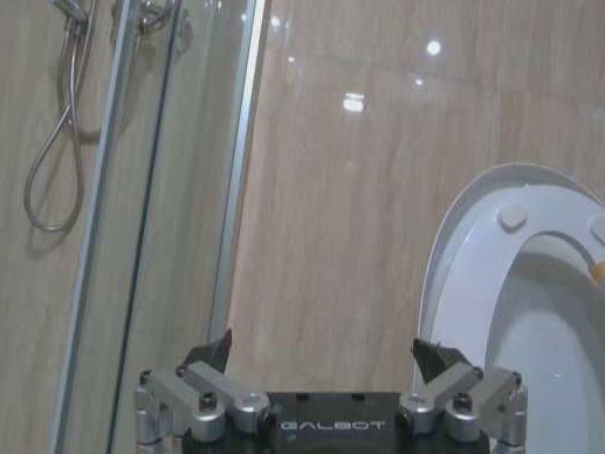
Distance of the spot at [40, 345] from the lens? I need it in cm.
95.4cm

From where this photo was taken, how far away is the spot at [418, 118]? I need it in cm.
93.0cm

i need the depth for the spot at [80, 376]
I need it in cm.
42.2cm

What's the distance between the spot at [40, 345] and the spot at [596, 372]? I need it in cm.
117.5cm

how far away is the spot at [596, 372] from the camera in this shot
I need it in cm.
58.1cm

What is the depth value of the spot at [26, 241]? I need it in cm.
99.0cm

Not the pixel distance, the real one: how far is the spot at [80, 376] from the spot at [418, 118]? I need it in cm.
80.1cm

